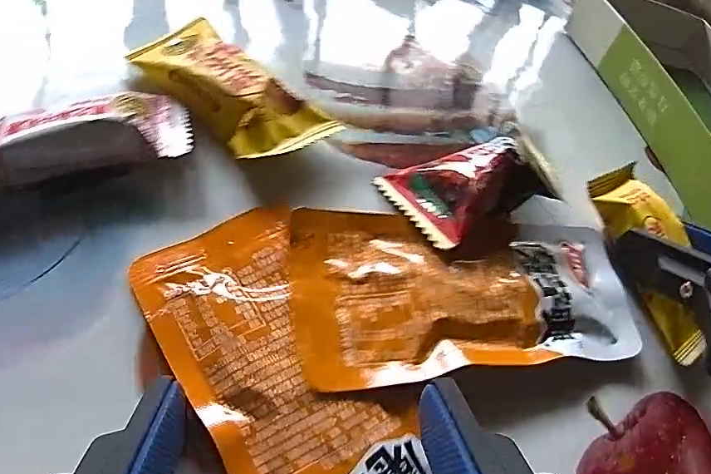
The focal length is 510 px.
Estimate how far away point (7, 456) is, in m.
0.109
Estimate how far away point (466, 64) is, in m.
0.216
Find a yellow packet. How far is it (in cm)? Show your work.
Pixel: (193, 66)
Edge pixels: (208, 125), (257, 63)
Size in pixels = √((257 - 208)² + (125 - 63)²) = 79 px
True size ≈ 2.6 cm
Depth = focal length · true size / size in pixels = 510 · 2.6 / 79 = 16.8 cm
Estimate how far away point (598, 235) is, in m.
0.172
